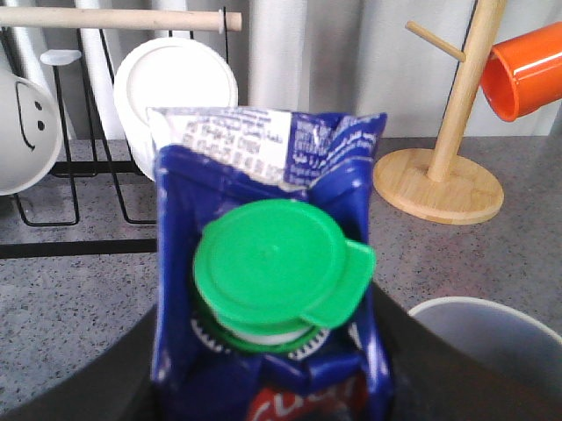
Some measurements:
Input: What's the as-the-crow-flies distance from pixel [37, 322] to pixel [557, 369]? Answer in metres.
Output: 0.308 metres
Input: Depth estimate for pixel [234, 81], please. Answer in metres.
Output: 0.274 metres
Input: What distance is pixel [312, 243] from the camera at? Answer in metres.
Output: 0.079 metres
